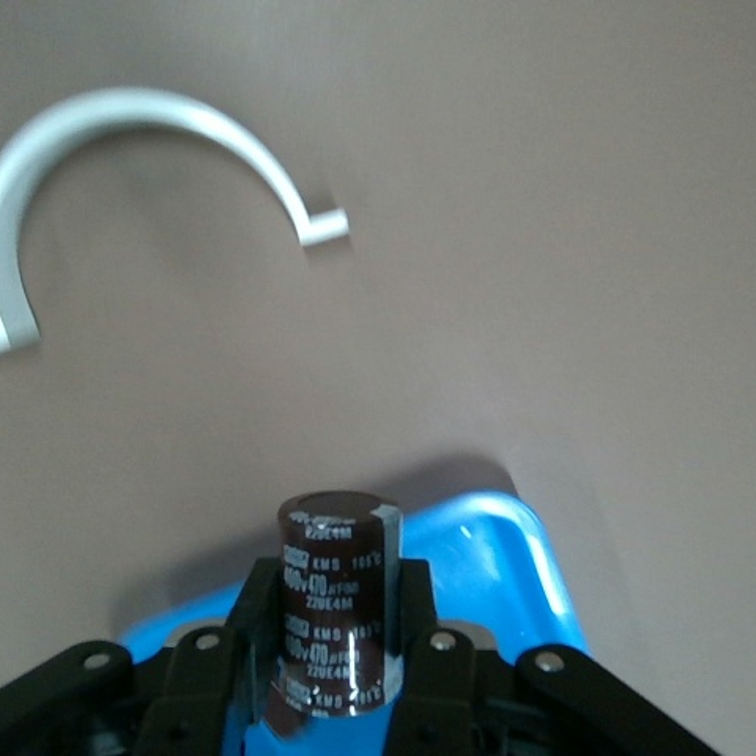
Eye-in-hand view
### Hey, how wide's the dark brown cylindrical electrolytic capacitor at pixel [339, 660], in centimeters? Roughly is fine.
3 cm

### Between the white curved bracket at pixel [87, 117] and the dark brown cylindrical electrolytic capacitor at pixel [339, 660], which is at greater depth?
the white curved bracket

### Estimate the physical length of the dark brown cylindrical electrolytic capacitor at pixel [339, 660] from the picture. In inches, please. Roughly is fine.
2 in

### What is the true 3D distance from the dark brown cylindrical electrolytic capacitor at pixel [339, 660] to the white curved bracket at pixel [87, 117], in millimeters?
265 mm

